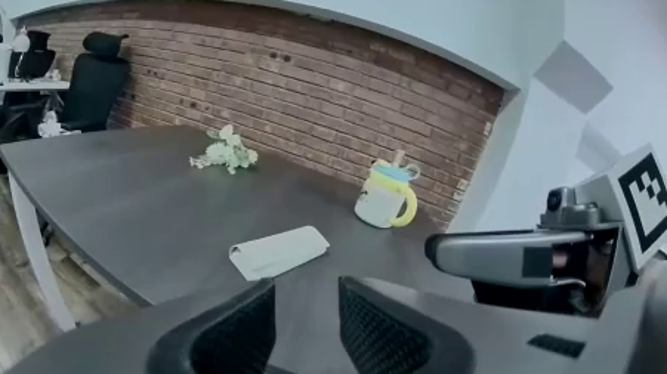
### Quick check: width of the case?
6.2 centimetres

